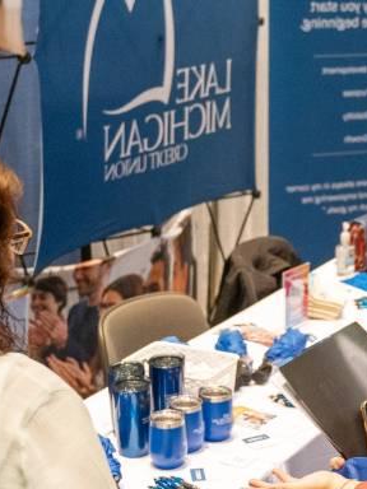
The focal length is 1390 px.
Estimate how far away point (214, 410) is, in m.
2.875
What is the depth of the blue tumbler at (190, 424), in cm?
282.2
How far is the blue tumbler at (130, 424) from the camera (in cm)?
273.0
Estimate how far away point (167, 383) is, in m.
2.854
